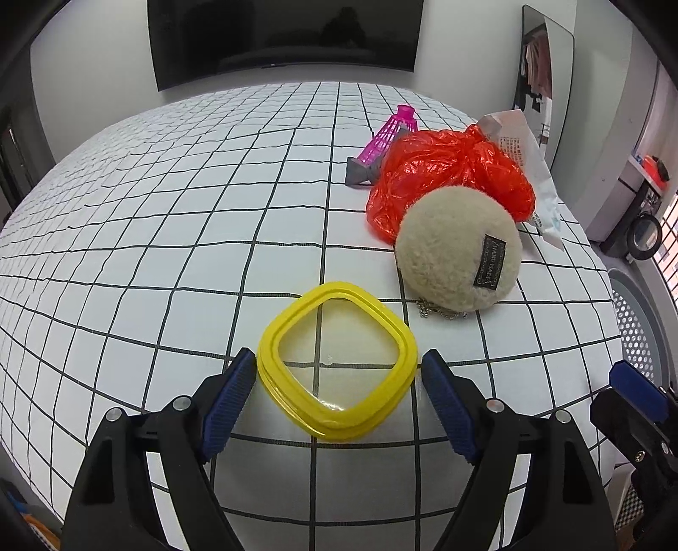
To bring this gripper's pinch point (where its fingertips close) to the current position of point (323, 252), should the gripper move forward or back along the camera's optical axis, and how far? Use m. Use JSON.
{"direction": "forward", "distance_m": 0.033}

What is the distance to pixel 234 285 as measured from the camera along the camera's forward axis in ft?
0.478

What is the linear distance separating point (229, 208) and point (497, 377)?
0.218 m

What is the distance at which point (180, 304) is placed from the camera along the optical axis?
13.6 centimetres

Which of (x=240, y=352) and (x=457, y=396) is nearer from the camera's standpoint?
(x=457, y=396)

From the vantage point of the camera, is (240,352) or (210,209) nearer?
(240,352)

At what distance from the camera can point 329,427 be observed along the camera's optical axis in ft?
0.294

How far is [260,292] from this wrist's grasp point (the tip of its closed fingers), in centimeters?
5.5

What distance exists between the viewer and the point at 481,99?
104.6 centimetres

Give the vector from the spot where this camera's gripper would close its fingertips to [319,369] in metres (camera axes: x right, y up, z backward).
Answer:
(-0.009, -0.006, 0.011)

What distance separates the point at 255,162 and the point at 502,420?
27.3 cm

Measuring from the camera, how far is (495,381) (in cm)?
11.7

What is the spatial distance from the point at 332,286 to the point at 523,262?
157mm

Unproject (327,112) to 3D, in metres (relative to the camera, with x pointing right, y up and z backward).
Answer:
(-0.019, 0.264, -0.338)

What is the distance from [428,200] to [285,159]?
0.586 feet

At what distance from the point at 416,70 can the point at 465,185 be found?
139.8 cm

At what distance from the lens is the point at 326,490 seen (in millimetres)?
86

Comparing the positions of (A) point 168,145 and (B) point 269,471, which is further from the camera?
(A) point 168,145

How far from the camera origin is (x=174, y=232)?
172 millimetres

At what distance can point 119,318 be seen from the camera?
0.125 meters

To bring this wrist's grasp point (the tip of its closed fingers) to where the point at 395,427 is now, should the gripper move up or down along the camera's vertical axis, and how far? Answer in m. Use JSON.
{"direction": "down", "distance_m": 0.031}

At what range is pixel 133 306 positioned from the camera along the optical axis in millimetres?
132

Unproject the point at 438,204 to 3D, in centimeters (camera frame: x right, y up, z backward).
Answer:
(4.5, 3.6, -10.9)

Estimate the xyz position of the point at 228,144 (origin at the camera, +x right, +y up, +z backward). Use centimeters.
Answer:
(-13.5, 16.9, -26.3)

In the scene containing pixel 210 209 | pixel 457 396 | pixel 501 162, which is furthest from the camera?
pixel 210 209

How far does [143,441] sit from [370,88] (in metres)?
0.671

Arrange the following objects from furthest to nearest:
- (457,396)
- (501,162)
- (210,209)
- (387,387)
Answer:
(210,209), (501,162), (387,387), (457,396)
